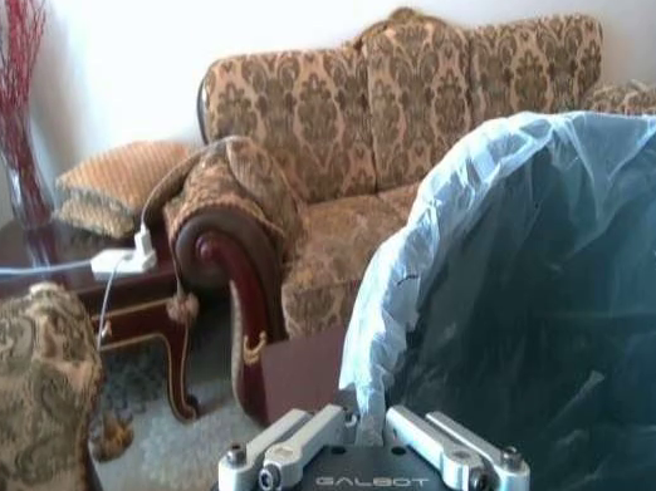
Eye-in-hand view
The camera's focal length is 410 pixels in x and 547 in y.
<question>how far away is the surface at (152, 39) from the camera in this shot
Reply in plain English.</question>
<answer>I'd estimate 1.906 m.</answer>
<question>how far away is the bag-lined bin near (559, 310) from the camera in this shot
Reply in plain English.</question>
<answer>I'd estimate 0.254 m.</answer>
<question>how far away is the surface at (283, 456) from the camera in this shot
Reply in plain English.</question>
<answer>I'd estimate 0.143 m.</answer>
